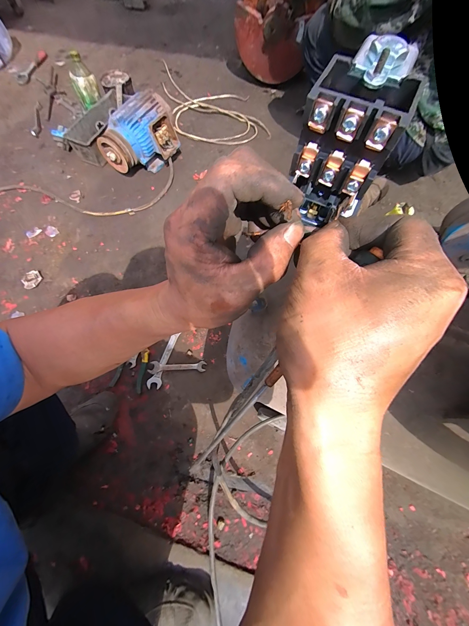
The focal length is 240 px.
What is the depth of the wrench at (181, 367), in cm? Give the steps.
Opposite edges: (153, 367), (205, 367)
Actual span across the line of sight ≈ 14.2 cm
Apparent span = 205 − 153 = 52 px
Depth = focal length × actual span / apparent span = 240 × 14.2 / 52 = 65.5 cm
